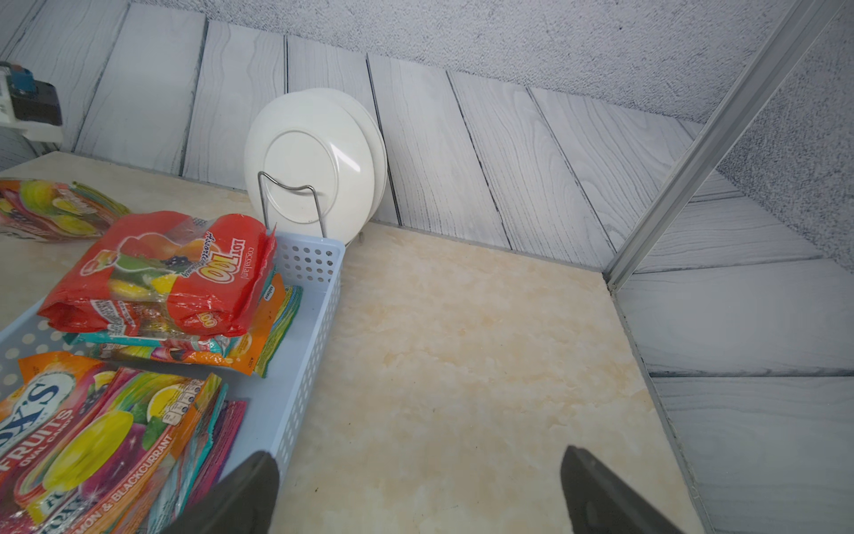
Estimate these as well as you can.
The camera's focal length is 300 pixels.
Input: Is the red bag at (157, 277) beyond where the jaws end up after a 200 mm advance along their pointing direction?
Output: nope
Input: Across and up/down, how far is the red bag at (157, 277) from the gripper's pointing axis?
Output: The sideways and vertical offset from the gripper's axis to the red bag at (157, 277) is 23.4 cm to the left and 2.4 cm down.
